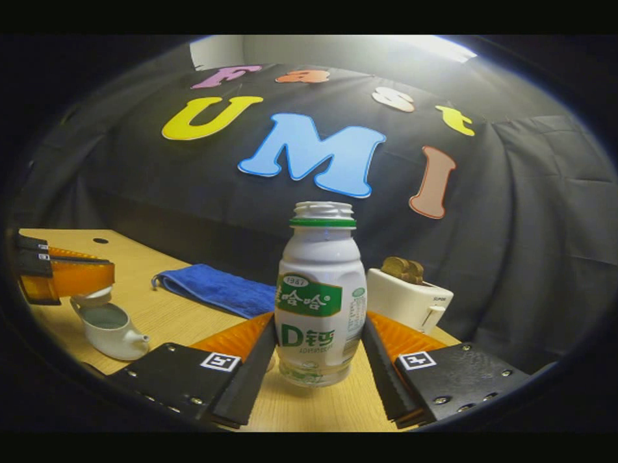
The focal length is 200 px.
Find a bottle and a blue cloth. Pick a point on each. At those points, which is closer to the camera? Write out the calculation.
Bottle: pixel (320, 284), depth ≈ 10.1 cm
Blue cloth: pixel (205, 284), depth ≈ 31.4 cm
Comparison: 10.1 < 31.4
Closer: bottle
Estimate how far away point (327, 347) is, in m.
0.11
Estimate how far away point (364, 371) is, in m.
0.22
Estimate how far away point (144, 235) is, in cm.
49.8
